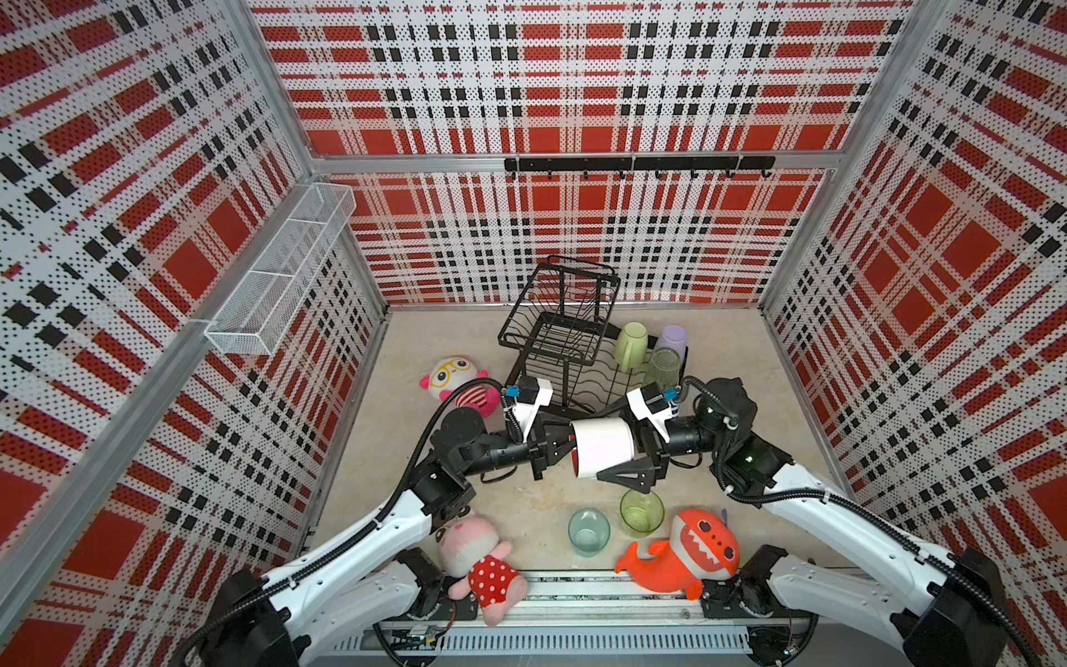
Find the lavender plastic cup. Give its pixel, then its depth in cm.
(674, 336), 96.2 cm
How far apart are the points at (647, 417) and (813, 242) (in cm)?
82.8
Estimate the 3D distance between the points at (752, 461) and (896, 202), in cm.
64.1
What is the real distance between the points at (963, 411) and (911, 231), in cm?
33.8
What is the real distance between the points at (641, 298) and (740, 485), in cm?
80.5
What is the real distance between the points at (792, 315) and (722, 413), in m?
0.790
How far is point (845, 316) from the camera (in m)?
0.942
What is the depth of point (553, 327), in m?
1.179
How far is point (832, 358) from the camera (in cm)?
98.8
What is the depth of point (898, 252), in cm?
79.6
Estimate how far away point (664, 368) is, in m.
0.914
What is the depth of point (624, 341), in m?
0.999
